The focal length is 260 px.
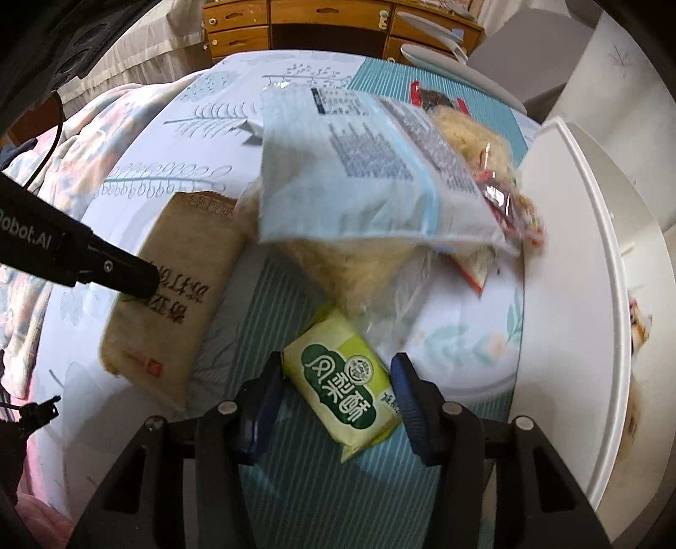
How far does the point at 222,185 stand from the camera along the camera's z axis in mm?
159

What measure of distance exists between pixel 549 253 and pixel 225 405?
0.630 feet

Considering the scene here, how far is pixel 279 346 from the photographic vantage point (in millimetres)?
130

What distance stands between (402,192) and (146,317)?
13.8cm

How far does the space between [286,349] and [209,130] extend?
20.5 cm

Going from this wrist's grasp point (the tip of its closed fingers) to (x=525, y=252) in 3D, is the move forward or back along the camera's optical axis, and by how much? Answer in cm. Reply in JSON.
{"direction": "forward", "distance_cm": 2.6}

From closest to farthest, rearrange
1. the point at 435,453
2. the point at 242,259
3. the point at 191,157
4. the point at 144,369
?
1. the point at 435,453
2. the point at 144,369
3. the point at 242,259
4. the point at 191,157

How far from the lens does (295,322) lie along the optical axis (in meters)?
0.134

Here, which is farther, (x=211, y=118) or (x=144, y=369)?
(x=211, y=118)

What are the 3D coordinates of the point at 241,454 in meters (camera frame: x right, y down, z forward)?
(-0.029, 0.049, 0.062)

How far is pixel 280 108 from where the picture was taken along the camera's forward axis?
0.113m

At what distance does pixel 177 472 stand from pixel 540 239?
215mm

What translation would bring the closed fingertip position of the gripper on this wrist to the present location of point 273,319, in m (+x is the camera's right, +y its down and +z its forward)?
(-0.036, -0.022, 0.004)

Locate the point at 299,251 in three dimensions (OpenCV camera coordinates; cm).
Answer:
(-2.0, -1.9, 12.6)

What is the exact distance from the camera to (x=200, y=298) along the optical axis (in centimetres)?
12.1

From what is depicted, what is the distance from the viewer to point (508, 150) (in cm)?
17.0

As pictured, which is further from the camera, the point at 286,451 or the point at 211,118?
the point at 211,118

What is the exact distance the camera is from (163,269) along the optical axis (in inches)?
4.65

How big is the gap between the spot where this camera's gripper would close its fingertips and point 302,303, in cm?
3.7

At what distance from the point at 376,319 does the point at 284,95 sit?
147mm

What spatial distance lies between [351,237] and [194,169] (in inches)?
6.14

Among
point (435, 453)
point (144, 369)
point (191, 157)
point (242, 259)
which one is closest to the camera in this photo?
point (435, 453)

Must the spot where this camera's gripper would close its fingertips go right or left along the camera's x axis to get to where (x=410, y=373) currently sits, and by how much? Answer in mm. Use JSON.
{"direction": "right", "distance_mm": 28}

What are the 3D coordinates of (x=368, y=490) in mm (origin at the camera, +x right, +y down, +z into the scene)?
(16, 107, 108)

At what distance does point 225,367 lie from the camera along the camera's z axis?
0.123 m

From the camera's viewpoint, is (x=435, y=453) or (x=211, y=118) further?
(x=211, y=118)

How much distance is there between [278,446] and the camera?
113mm
